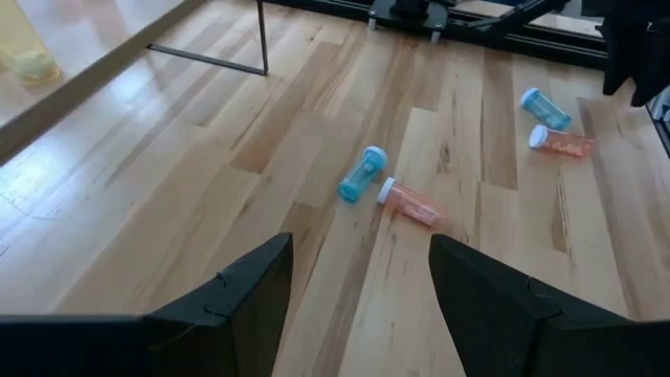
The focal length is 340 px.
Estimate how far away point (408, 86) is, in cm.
47.0
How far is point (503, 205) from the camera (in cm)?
34.8
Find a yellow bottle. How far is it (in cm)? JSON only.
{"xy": [26, 58], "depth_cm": 19.5}
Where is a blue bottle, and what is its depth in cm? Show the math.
Pixel: (371, 163)
Edges: (342, 198), (381, 150)
Size in the image = √((381 - 342)² + (198 - 150)²) = 62 px
Physical size ≈ 6.5 cm
Distance = focal length × physical size / size in the image = 340 × 6.5 / 62 = 35.6 cm
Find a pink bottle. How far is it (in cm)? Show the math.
Pixel: (396, 197)
Edges: (382, 188), (445, 220)
Size in the image = √((445 - 382)² + (220 - 188)²) = 71 px
Physical size ≈ 6.6 cm
Distance = focal length × physical size / size in the image = 340 × 6.6 / 71 = 31.6 cm
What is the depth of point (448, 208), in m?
0.34
